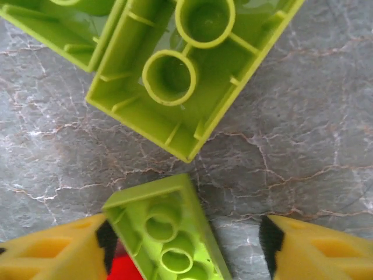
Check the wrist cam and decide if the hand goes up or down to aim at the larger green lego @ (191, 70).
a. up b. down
a.
